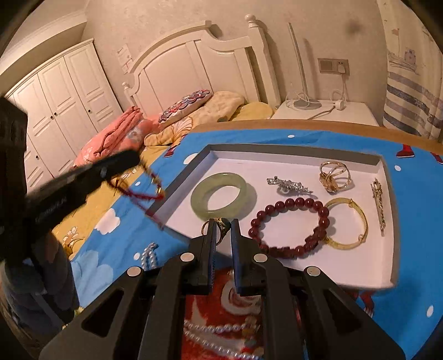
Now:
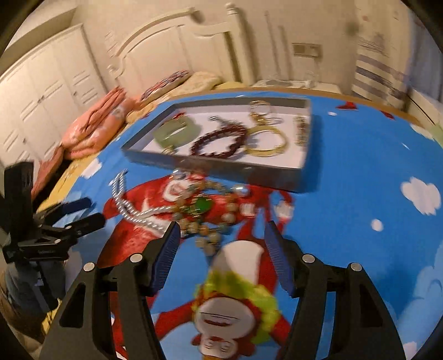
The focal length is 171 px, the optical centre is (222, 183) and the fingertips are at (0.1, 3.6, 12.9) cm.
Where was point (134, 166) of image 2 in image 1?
[165, 239]
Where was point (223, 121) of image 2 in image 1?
[282, 185]
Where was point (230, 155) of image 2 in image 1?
[307, 251]
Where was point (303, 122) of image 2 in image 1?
[380, 191]
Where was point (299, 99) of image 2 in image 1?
[373, 155]
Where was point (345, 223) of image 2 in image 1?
out of view
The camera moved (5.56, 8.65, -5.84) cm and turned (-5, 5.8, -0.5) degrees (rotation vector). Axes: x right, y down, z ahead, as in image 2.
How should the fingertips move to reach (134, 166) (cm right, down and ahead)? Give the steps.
In image 1: (165, 239)
Lens distortion: too large to triangulate
Depth by eye ≈ 27.2 cm
Right of the camera ≈ -15.6 cm
Down from the camera ≈ -2.9 cm
Offset = (right, down, depth) - fingertips = (-15.6, -2.9, 27.2) - (0.1, 3.6, 12.9) = (-15.7, -6.5, 14.3) cm
Is that point where the fingertips would close? no
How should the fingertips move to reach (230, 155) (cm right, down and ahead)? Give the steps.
In image 1: (307, 251)
Lens distortion: too large to triangulate
Depth by eye ≈ 20.9 cm
Right of the camera = (x - centre x) × depth / focal length = (230 - 222) × 20.9 / 171 = 1.0 cm
Down from the camera = (y - centre y) × depth / focal length = (155 - 183) × 20.9 / 171 = -3.4 cm
Offset = (right, down, depth) - fingertips = (1.0, -3.4, 20.9) - (0.1, 3.6, 12.9) = (0.9, -7.0, 8.0) cm
Is that point where the fingertips would close? no
